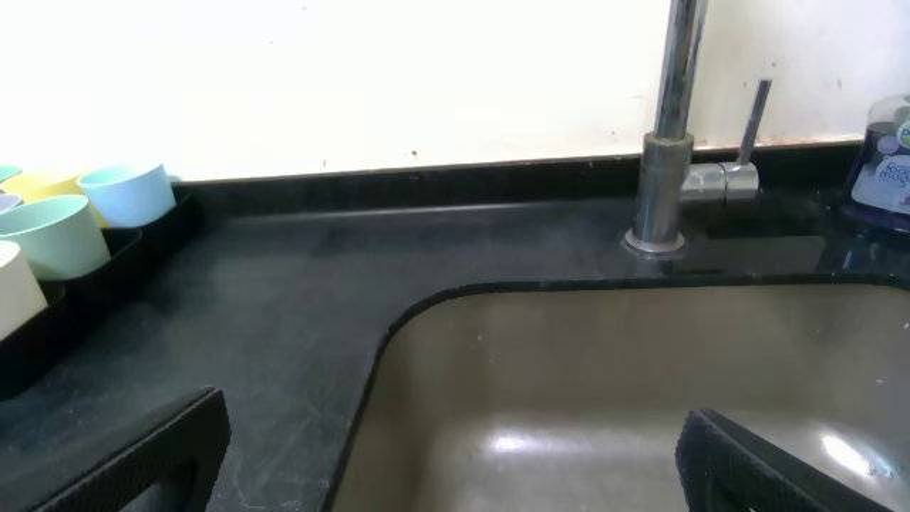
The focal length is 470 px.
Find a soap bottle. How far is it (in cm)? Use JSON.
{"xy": [876, 194], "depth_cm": 40.1}
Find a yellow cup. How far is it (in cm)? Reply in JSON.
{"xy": [36, 185], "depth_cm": 47.5}
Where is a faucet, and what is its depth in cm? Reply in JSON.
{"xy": [674, 182], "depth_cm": 36.8}
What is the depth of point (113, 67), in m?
0.462
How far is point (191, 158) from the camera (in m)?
0.507
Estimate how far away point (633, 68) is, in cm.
42.8
